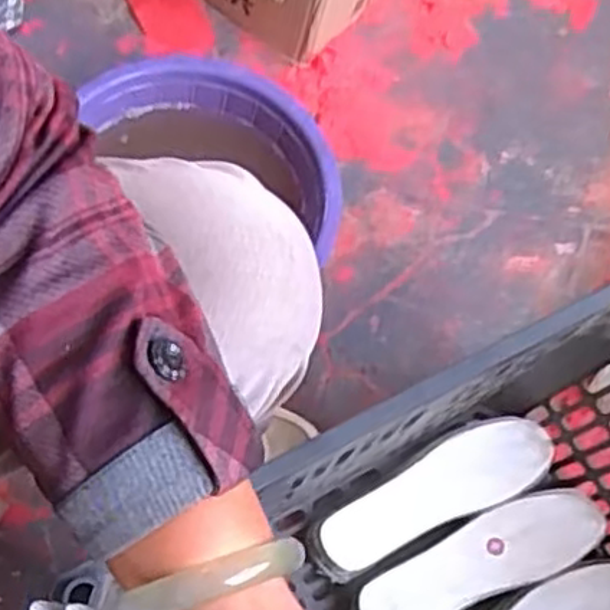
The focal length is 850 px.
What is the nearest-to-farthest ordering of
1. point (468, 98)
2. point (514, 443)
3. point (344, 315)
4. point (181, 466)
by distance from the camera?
point (181, 466), point (514, 443), point (344, 315), point (468, 98)

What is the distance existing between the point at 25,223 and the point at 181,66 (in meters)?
0.605

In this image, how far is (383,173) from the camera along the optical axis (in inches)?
39.49

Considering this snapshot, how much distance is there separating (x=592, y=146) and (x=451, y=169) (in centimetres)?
16.2

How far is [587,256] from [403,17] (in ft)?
1.151

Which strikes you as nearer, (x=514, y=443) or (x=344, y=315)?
(x=514, y=443)

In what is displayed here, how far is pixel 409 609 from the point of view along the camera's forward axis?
768 mm

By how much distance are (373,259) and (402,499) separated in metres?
0.280

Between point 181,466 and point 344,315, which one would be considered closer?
point 181,466

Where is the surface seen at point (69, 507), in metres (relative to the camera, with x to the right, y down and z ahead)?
(-0.090, 0.077, 0.311)

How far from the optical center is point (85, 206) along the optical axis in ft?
1.084

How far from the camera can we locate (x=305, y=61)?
1038mm

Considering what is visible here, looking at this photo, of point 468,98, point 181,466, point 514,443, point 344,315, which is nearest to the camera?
point 181,466

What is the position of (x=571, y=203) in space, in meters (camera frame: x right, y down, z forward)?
(0.280, -0.103, 1.030)

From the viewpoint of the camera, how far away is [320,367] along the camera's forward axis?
3.023 ft

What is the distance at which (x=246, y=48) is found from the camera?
106.2 cm

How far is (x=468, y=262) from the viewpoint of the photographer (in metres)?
0.979

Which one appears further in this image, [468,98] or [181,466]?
[468,98]

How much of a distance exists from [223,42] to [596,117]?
435mm

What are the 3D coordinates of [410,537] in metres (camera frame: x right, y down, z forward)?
(0.095, 0.214, 0.793)

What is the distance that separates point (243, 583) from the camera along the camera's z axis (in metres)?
0.300

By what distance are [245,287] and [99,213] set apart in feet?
0.261

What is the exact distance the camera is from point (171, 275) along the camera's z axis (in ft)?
1.186
